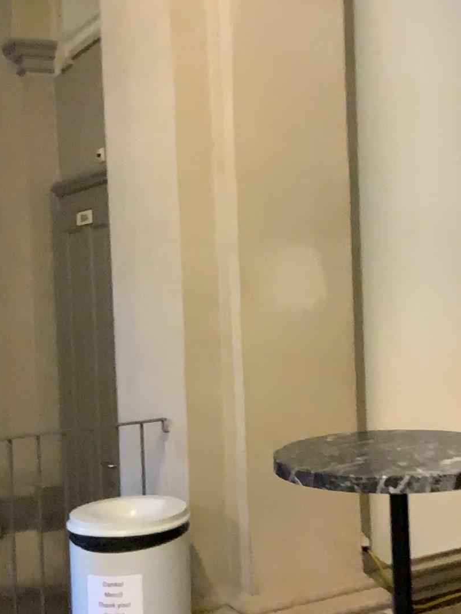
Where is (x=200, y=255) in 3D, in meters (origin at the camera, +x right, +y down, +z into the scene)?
(-0.12, -0.21, 3.79)

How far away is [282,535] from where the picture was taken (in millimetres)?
3810

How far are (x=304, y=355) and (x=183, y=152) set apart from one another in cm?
98

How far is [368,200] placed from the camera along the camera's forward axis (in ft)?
14.2

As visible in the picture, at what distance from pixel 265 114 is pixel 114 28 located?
1055mm

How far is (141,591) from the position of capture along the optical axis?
3.32 m

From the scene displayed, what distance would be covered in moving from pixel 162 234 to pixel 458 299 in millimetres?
1633

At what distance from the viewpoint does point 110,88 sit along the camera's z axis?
4417mm

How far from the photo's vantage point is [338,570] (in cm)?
394

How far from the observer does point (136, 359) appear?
14.0ft

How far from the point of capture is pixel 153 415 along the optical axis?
161 inches

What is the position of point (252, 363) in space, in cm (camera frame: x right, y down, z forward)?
(9, 23, 374)

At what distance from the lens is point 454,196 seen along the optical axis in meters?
4.58

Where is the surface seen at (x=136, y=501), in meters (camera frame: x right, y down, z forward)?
(-0.36, 0.75, 3.57)

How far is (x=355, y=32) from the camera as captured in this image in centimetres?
427
